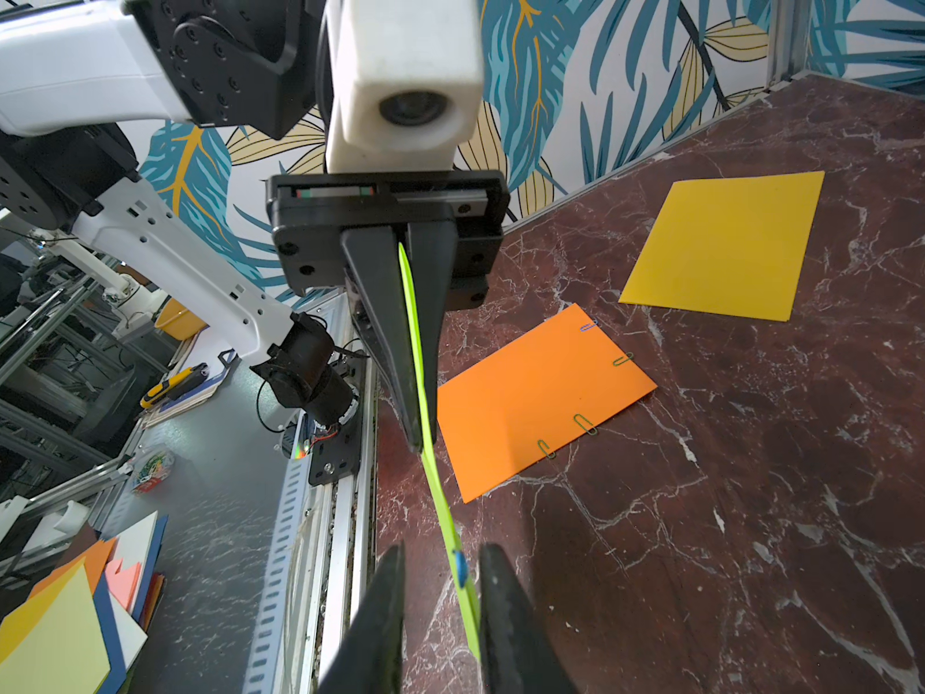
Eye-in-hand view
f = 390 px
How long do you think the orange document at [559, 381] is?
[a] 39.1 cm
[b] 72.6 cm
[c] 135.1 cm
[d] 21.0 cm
[d] 21.0 cm
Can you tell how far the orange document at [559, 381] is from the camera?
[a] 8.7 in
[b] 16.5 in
[b] 16.5 in
